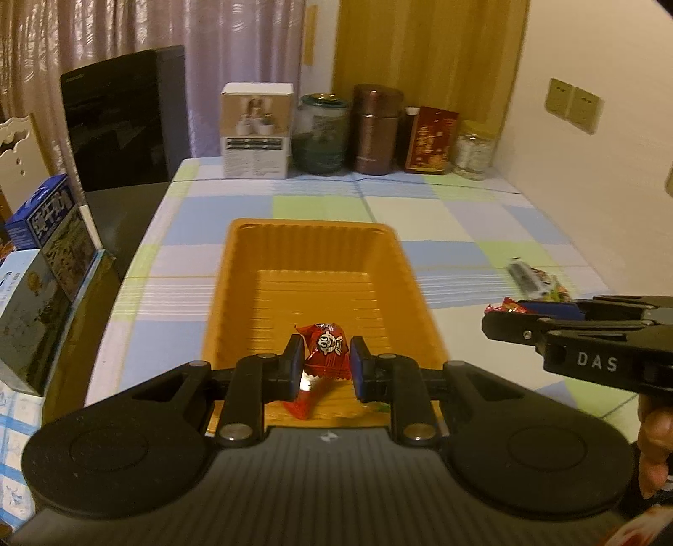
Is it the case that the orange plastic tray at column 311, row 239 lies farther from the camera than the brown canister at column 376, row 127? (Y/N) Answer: N
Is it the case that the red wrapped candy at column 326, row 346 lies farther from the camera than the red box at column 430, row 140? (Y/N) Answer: N
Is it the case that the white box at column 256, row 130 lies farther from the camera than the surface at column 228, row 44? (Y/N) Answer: N
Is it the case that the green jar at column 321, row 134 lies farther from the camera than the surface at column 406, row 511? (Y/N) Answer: Y
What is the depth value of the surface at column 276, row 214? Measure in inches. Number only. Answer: 20.8
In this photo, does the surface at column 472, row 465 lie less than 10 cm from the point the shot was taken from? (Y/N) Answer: Y
